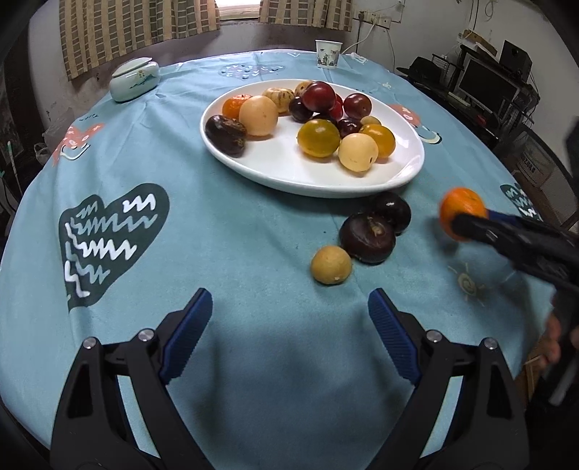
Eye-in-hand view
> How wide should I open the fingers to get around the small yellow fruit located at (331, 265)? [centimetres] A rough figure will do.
3
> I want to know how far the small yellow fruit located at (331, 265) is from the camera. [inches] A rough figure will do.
5
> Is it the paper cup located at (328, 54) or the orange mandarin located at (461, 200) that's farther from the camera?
paper cup
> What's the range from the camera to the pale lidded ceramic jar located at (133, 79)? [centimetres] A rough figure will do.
32
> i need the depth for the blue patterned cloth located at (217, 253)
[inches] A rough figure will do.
6
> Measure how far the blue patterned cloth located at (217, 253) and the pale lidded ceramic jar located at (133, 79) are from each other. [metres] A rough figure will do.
0.49
